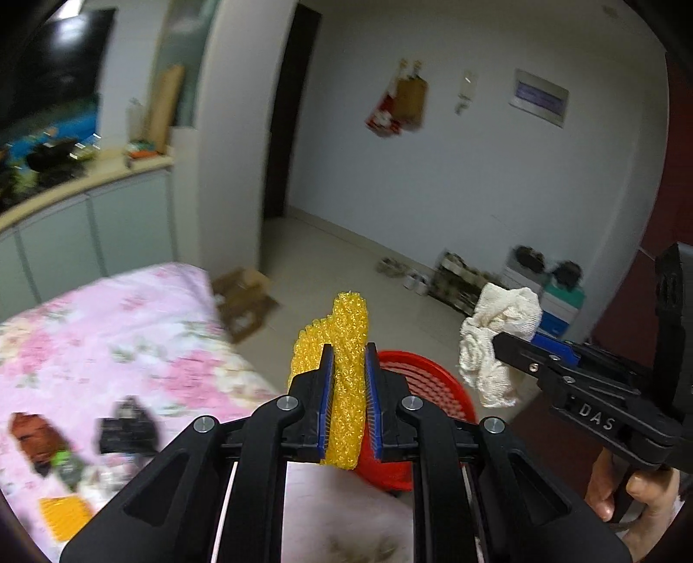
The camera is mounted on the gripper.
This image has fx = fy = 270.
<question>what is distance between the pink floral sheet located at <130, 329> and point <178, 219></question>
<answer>87 centimetres</answer>
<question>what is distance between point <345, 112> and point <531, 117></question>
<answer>138 centimetres</answer>
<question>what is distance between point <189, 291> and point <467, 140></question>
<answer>176 centimetres</answer>
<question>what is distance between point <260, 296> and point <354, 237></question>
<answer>125 centimetres</answer>
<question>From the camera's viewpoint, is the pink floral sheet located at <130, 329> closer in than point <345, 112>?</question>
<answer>yep</answer>
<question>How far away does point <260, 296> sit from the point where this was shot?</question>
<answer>114 centimetres</answer>
